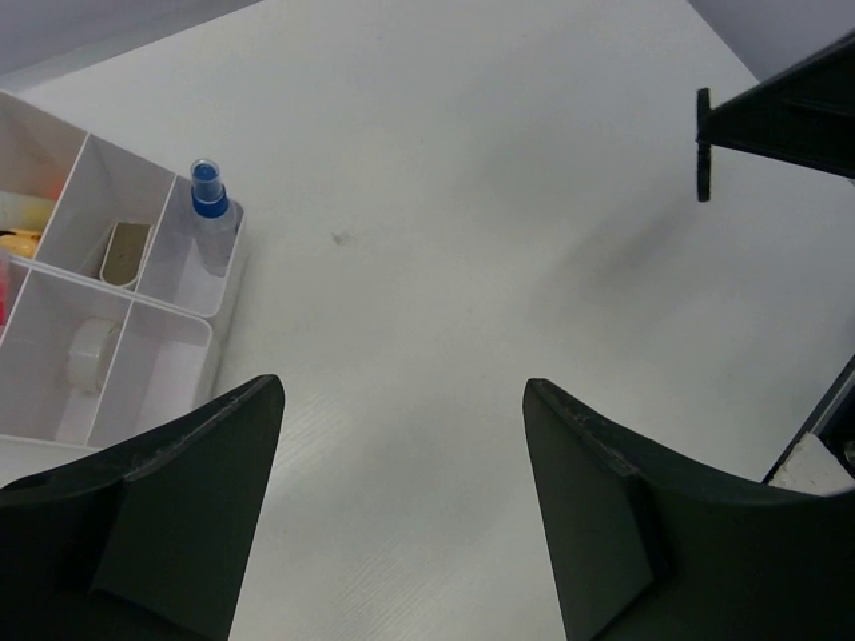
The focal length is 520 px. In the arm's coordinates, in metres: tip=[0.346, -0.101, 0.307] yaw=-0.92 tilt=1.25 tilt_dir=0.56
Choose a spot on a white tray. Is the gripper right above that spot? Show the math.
White tray: pixel (174, 314)
Where the gripper would land: (319, 471)
Error right in the image ≈ -0.109 m
Error up in the image ≈ 0.090 m
Image right, in the arm's axes = (cos(yaw), sin(yaw)) = (cos(-0.92), sin(-0.92)) = (0.606, -0.796)
Image up, in the arm's axes = (-sin(yaw), cos(yaw)) = (0.796, 0.606)
Move = error right * image right + error up * image up = -0.109 * (0.606, -0.796) + 0.090 * (0.796, 0.606) = (0.006, 0.141) m
New position = tip + move = (0.346, -0.101) + (0.006, 0.141) = (0.352, 0.040) m
Length of the move = sqrt(0.006^2 + 0.141^2) = 0.141 m
Lined up (within 0.02 m)? 0.141 >= 0.02, so no
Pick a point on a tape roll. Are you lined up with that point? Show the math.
Tape roll: pixel (94, 346)
Where the gripper would land: (319, 471)
Error right in the image ≈ -0.161 m
Error up in the image ≈ 0.072 m
Image right, in the arm's axes = (cos(yaw), sin(yaw)) = (cos(-0.92), sin(-0.92)) = (0.606, -0.796)
Image up, in the arm's axes = (-sin(yaw), cos(yaw)) = (0.796, 0.606)
Move = error right * image right + error up * image up = -0.161 * (0.606, -0.796) + 0.072 * (0.796, 0.606) = (-0.040, 0.172) m
New position = tip + move = (0.346, -0.101) + (-0.040, 0.172) = (0.306, 0.071) m
Length of the move = sqrt((-0.040)^2 + 0.172^2) = 0.177 m
Lined up (within 0.02 m)? 0.177 >= 0.02, so no
